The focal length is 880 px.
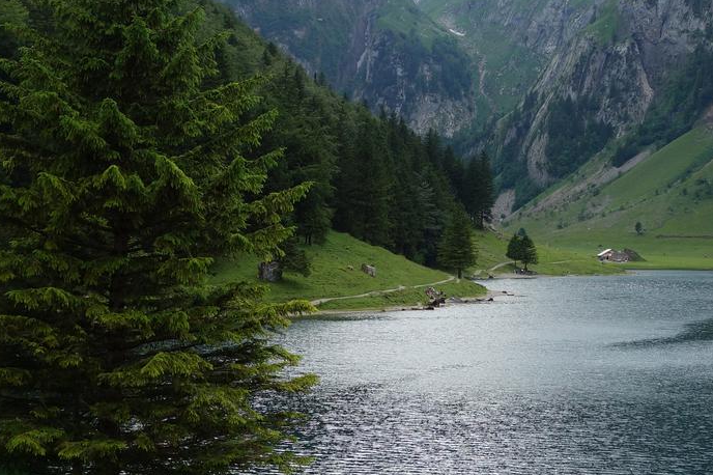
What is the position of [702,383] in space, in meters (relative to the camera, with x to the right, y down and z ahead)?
(28.18, 11.76, 70.84)

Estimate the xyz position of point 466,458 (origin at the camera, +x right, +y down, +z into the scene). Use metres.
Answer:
(6.17, 11.99, 49.18)

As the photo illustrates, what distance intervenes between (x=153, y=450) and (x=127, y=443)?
0.71 m

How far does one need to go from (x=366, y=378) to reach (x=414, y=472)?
26.8m

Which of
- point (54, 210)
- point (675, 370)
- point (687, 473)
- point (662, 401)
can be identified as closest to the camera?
point (54, 210)

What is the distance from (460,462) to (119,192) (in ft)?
101

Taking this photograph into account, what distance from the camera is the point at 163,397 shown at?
81.5 ft

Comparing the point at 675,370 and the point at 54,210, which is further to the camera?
the point at 675,370

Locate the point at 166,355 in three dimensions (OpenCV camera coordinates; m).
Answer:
(-4.78, 2.93, 23.38)

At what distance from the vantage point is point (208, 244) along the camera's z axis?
25330mm

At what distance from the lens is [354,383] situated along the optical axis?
7065 centimetres

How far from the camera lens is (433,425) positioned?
2226 inches

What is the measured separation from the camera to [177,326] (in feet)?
78.4

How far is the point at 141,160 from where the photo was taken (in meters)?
23.9

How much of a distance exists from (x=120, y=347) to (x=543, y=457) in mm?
30796

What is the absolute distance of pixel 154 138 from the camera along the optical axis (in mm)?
24425

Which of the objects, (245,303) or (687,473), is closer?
(245,303)

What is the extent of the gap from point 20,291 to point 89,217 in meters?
2.45

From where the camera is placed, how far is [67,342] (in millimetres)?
23651

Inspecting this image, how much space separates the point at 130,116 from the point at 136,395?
24.7 ft

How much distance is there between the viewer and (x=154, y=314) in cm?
2404

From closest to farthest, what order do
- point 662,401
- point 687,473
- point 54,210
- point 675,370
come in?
point 54,210, point 687,473, point 662,401, point 675,370
